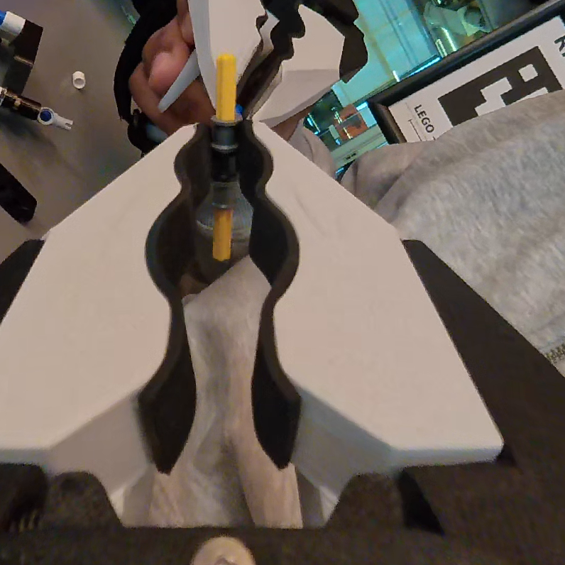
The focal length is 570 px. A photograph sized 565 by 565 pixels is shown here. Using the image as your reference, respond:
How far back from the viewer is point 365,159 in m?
0.426

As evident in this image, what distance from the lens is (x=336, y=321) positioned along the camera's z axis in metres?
0.083

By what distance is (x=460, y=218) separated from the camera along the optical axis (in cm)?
32.3

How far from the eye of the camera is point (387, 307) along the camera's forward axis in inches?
3.38

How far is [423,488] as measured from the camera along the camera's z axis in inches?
2.66

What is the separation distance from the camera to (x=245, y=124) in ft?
0.412

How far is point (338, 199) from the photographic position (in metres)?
0.105
